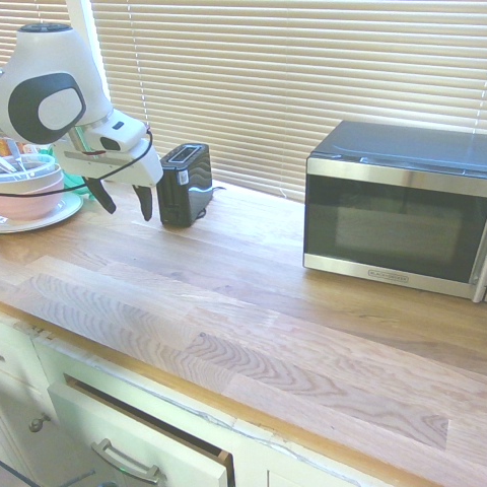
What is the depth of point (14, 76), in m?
0.504
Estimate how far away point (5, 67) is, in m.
0.515
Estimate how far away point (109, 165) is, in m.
0.687
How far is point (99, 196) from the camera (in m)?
0.768
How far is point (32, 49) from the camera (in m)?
0.522
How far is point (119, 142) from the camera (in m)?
0.620
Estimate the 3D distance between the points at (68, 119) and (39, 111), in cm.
4.3
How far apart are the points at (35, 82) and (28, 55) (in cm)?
4.4
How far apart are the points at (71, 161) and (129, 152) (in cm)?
15.0
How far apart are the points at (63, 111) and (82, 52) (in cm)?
9.6
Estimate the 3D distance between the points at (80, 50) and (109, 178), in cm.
21.4
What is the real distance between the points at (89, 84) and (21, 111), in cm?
11.7
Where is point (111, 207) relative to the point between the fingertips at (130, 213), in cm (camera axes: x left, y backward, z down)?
3.9, -0.1, -1.2
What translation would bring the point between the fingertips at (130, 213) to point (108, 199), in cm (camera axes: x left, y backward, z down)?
3.9, 1.1, -2.7
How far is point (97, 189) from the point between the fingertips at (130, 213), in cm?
7.4
